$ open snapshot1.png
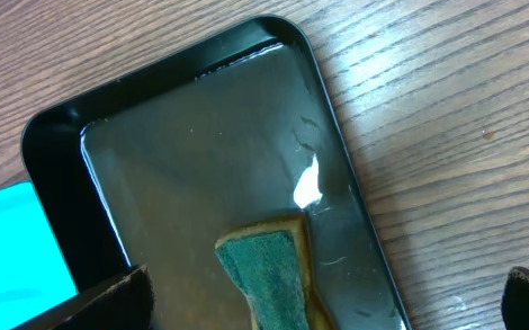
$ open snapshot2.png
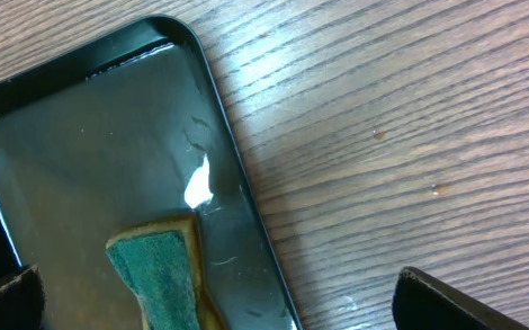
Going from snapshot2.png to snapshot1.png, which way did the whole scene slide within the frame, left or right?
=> right
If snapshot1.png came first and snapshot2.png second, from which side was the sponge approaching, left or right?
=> right
